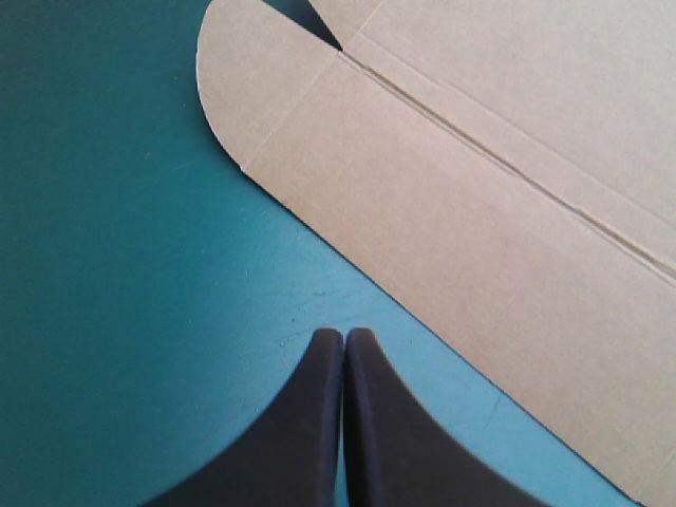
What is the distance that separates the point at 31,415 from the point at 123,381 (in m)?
0.050

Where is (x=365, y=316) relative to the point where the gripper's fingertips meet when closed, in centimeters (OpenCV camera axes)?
(1.5, 1.7, 17.2)

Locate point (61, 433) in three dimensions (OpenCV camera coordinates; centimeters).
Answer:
(-14.4, 10.7, 27.5)

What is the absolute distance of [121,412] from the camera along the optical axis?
27.8 centimetres

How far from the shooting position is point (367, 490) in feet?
0.208

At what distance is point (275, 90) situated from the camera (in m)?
0.349

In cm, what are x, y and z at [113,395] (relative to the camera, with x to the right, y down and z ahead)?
(-12.0, 8.9, 28.2)

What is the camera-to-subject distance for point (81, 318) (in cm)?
29.9

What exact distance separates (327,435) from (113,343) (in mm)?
251

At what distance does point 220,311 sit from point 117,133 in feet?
0.472

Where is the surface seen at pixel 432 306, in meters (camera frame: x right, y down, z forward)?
(0.054, 0.044, 0.294)

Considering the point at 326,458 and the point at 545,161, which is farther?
the point at 545,161

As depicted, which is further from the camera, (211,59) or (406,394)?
(211,59)

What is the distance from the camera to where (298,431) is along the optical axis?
0.077 metres

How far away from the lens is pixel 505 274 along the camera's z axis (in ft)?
0.986

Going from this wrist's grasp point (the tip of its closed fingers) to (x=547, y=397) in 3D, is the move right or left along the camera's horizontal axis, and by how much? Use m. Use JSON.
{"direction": "right", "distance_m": 0.108}

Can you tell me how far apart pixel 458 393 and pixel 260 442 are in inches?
8.79

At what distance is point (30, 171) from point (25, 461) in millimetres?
174

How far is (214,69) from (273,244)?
12.8 centimetres

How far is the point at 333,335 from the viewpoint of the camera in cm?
11.4

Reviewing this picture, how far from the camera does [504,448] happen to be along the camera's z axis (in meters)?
0.266

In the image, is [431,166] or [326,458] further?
[431,166]

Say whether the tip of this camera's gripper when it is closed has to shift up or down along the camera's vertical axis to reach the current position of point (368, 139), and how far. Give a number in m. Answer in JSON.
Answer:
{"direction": "up", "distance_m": 0.090}

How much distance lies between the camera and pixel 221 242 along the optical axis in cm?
31.5

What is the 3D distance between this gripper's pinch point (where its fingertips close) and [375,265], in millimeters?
184
